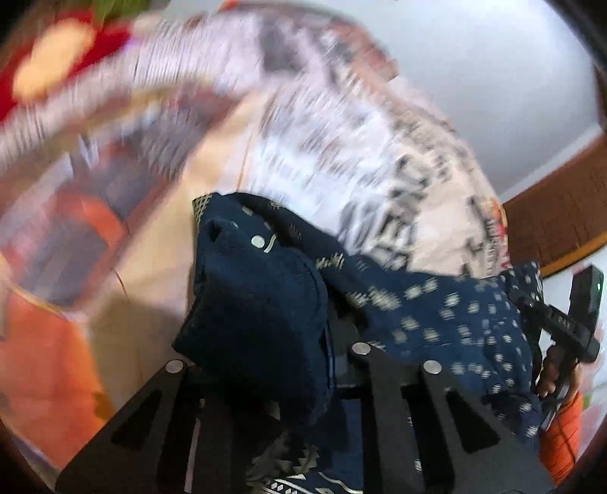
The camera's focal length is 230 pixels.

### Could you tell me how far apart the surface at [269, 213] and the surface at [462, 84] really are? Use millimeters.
1559 millimeters.

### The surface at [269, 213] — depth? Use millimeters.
138 millimeters.

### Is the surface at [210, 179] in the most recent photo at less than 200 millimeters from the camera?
Yes.

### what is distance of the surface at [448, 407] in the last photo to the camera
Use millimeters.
47 millimeters.

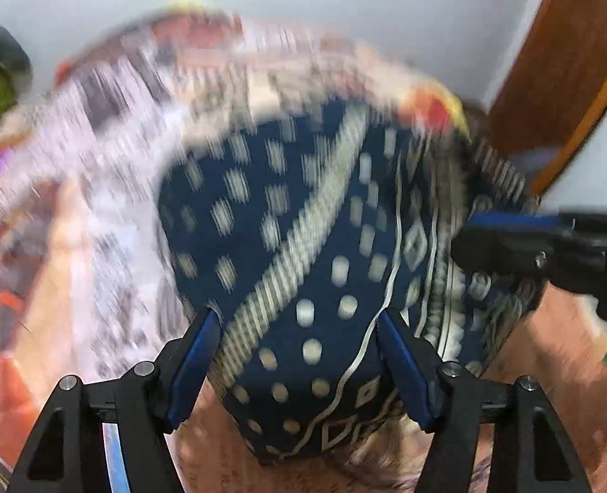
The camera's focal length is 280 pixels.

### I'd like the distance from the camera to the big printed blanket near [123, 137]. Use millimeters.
256 millimeters.

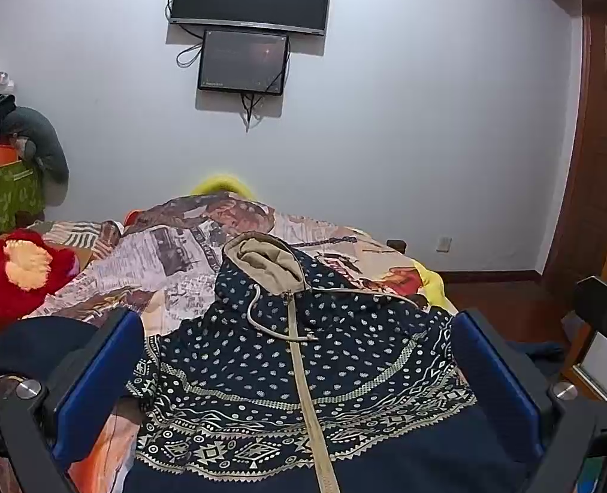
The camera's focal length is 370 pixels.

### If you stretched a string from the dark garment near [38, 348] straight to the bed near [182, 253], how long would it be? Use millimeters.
471 millimeters.

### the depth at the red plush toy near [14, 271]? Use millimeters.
581 millimeters.

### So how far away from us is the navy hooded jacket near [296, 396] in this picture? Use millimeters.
466 millimeters.

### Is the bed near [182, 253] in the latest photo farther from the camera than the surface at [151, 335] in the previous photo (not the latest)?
Yes.

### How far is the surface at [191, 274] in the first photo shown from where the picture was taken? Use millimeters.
131 millimeters.

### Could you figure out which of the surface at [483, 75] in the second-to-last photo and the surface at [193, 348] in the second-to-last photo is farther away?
The surface at [483, 75] in the second-to-last photo.

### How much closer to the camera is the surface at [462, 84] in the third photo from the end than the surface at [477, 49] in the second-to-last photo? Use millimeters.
391 millimeters.

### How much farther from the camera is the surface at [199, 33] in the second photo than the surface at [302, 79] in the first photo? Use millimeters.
148 millimeters.

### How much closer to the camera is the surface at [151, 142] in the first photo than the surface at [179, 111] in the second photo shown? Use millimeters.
153 millimeters.

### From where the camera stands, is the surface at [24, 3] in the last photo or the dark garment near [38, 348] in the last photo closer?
The dark garment near [38, 348] in the last photo.

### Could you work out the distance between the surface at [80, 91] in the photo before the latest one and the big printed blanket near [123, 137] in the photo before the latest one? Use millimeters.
226 millimeters.

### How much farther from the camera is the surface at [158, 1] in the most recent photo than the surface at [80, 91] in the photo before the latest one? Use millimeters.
1064 millimeters.

